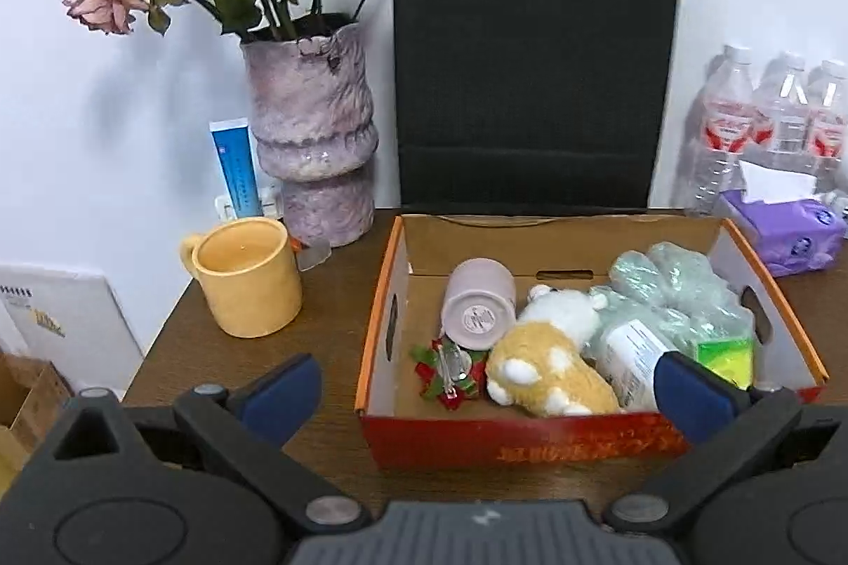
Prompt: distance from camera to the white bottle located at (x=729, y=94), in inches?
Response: It's about 21.2 in away.

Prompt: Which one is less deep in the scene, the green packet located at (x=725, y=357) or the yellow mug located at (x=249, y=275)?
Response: That's the green packet.

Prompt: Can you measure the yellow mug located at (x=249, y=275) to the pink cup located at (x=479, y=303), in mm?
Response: Approximately 203 mm.

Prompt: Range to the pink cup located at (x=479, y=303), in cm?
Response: The camera is 38.4 cm from the pink cup located at (x=479, y=303).

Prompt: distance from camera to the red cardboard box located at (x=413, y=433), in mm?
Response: About 314 mm from the camera.

